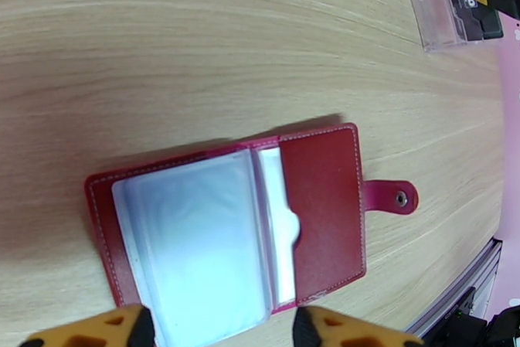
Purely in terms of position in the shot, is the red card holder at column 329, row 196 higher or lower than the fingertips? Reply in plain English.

In the shot, the red card holder at column 329, row 196 appears higher than the fingertips.

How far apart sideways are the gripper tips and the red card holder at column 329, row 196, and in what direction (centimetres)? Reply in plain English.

Measured sideways from the fingers, the position of the red card holder at column 329, row 196 is 6.2 cm to the right.

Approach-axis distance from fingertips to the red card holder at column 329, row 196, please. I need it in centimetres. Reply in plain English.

Along the tool axis, the red card holder at column 329, row 196 sits beyond the tool tip by 9.2 cm.

